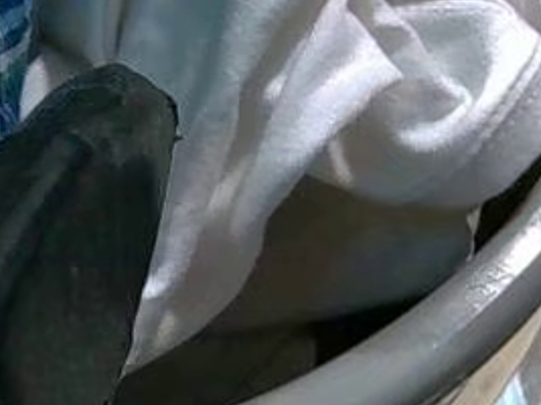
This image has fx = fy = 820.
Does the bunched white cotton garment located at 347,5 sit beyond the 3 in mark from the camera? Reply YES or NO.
YES
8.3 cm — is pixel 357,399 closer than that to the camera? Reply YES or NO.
NO
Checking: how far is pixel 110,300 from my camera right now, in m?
Looks like 0.087 m.
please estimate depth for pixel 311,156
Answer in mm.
Somewhere near 129 mm.
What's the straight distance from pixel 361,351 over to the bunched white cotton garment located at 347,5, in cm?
Estimated: 5.9 cm.
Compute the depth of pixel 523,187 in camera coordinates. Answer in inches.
Looks like 6.5 in.
